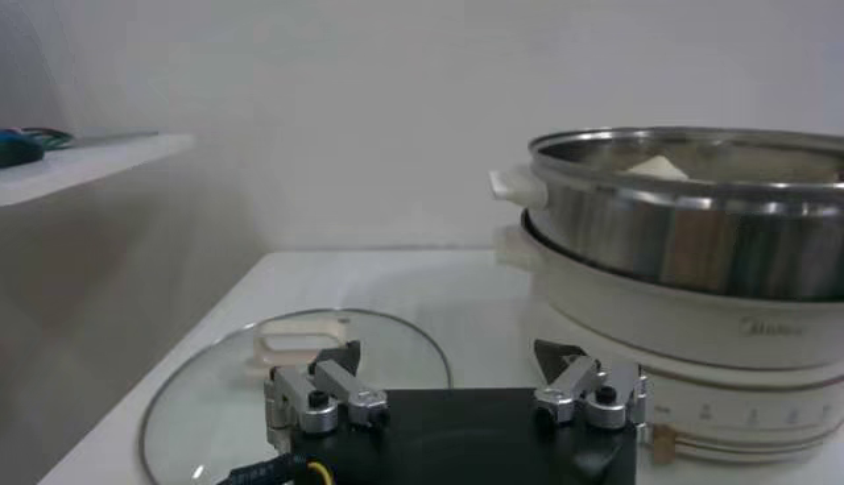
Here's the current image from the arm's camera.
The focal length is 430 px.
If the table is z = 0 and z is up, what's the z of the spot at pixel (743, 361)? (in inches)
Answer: approx. 4.1 inches
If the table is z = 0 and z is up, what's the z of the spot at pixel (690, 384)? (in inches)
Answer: approx. 3.2 inches
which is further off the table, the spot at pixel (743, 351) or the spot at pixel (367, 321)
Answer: the spot at pixel (743, 351)
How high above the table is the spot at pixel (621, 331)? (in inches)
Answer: approx. 4.2 inches
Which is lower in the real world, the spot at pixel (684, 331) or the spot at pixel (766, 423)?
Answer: the spot at pixel (766, 423)
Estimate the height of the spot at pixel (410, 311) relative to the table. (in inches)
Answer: approx. 0.0 inches
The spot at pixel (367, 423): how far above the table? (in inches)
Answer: approx. 7.5 inches
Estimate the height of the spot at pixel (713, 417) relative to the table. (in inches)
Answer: approx. 2.3 inches
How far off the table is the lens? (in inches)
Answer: approx. 11.4 inches
